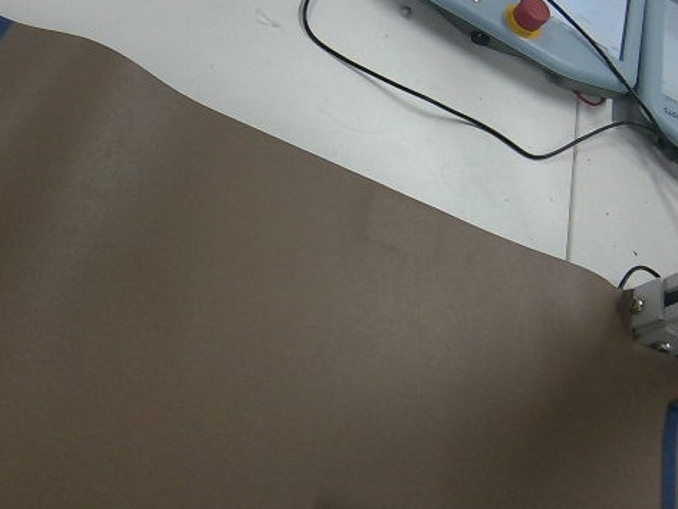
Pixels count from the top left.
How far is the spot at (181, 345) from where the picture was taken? Roughly 28.6cm
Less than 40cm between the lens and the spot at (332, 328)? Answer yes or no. Yes
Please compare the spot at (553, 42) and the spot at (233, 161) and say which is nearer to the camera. The spot at (233, 161)
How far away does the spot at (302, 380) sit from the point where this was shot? Roughly 30.2cm
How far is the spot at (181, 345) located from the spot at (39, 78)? Roughly 14.2cm
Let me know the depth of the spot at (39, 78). Roughly 30.4cm
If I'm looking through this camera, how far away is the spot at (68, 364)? Roughly 26.5cm
